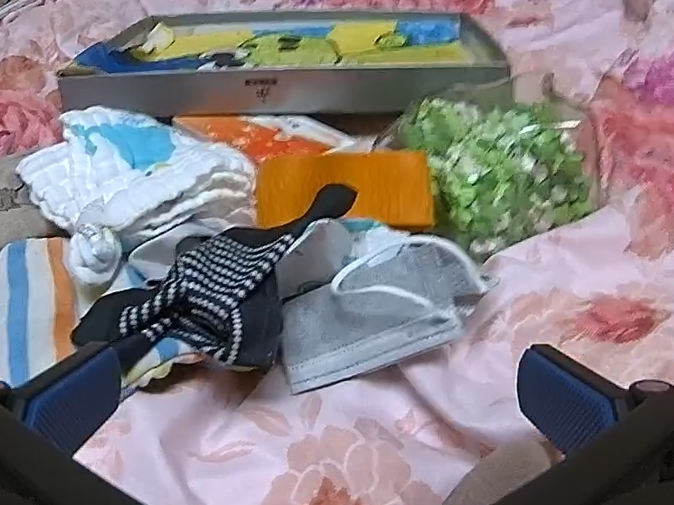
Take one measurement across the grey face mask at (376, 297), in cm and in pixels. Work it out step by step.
Actual span: about 5.1 cm
Edges: (360, 257), (402, 360)
Apparent span = sqrt((402 - 360)^2 + (360 - 257)^2) = 111 px
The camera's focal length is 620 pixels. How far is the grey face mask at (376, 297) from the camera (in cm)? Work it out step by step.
Depth = focal length * actual span / apparent span = 620 * 5.1 / 111 = 28.5 cm
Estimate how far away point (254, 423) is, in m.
0.268
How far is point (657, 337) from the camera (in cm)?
26.7
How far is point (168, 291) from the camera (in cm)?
25.7
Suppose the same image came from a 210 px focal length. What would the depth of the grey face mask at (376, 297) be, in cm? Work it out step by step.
Depth = focal length * actual span / apparent span = 210 * 5.1 / 111 = 9.6 cm
